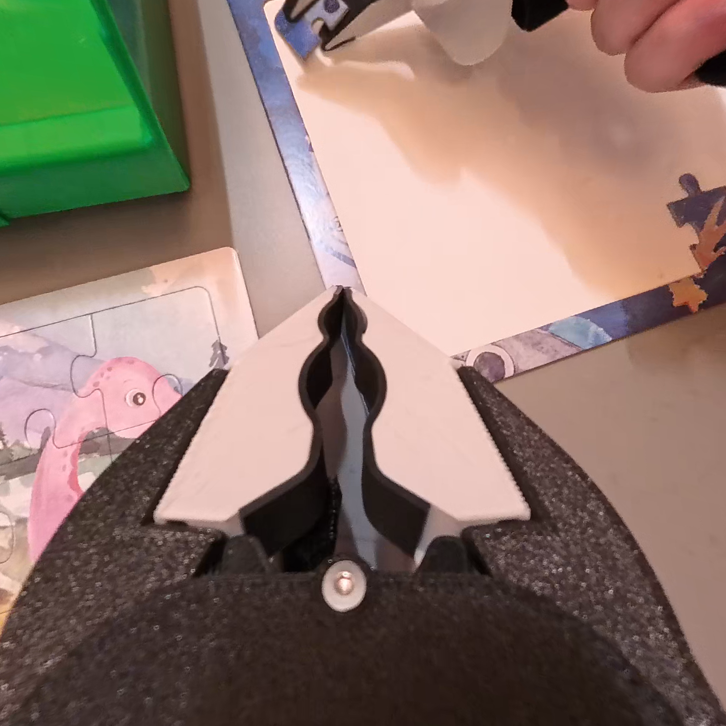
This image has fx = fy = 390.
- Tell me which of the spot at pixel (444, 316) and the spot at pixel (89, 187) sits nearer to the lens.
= spot at pixel (89, 187)
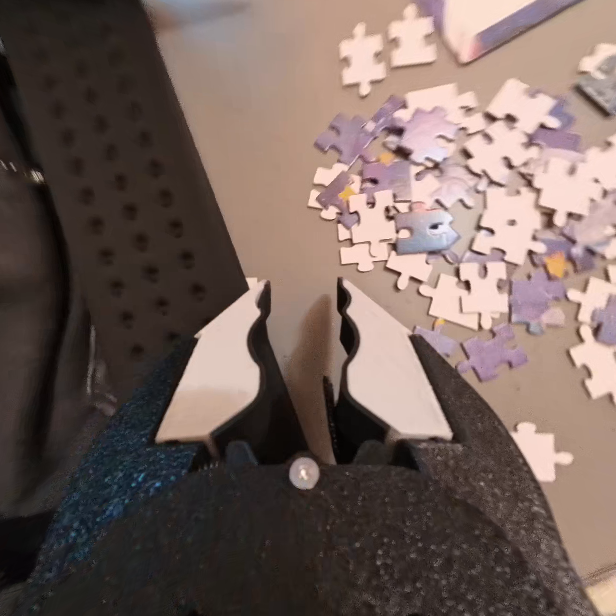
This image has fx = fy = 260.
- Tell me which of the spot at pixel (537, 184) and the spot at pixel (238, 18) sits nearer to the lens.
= spot at pixel (537, 184)
